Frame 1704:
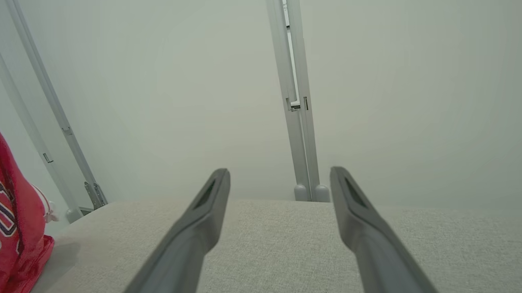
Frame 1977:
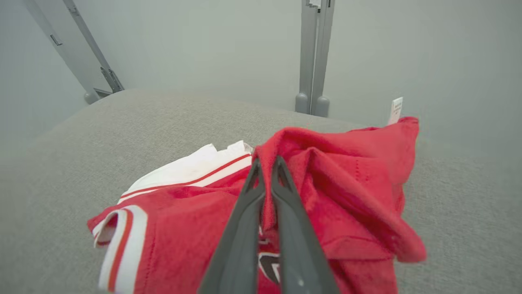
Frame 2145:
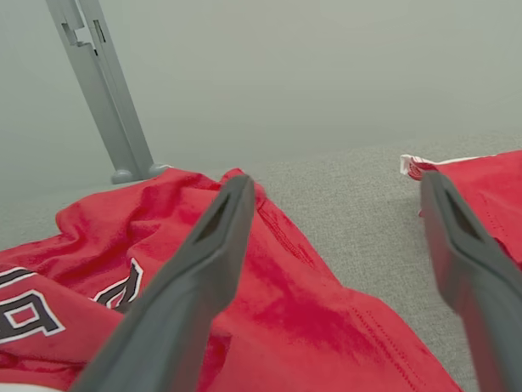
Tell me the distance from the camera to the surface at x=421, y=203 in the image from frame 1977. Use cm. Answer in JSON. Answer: {"estimate_cm": 20.4}
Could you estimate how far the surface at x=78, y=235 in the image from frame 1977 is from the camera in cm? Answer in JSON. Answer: {"estimate_cm": 21.4}
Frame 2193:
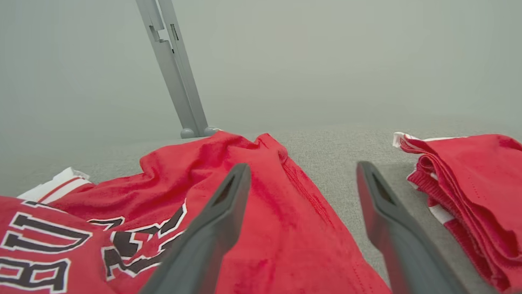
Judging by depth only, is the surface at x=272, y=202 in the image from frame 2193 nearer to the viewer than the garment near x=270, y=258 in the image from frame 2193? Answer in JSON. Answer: {"estimate": false}
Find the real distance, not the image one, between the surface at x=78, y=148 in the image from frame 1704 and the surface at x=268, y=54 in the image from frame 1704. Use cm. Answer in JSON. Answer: {"estimate_cm": 101.1}
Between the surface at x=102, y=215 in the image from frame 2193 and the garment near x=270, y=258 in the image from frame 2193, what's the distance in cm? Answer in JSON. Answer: {"estimate_cm": 18.0}
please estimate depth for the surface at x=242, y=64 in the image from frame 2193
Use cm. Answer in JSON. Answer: {"estimate_cm": 66.0}
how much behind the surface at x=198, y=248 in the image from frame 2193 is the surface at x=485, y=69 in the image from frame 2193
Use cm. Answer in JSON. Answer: {"estimate_cm": 52.0}
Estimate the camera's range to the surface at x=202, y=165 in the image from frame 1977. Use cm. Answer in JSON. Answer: {"estimate_cm": 24.1}
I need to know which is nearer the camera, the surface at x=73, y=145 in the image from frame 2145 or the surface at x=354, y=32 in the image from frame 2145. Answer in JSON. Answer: {"estimate": "surface at x=354, y=32 in the image from frame 2145"}
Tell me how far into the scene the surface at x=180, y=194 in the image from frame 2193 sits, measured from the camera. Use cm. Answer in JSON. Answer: {"estimate_cm": 28.8}
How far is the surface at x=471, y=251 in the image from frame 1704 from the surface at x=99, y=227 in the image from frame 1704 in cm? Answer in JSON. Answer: {"estimate_cm": 60.5}
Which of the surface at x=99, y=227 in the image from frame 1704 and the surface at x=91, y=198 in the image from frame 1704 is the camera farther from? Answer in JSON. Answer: {"estimate": "surface at x=91, y=198 in the image from frame 1704"}
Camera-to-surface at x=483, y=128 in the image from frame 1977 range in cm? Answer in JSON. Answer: {"estimate_cm": 45.9}
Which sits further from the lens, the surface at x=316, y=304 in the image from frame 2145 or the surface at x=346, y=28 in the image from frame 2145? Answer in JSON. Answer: {"estimate": "surface at x=346, y=28 in the image from frame 2145"}
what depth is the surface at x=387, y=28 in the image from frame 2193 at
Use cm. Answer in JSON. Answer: {"estimate_cm": 57.9}
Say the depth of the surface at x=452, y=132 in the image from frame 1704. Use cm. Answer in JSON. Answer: {"estimate_cm": 54.9}
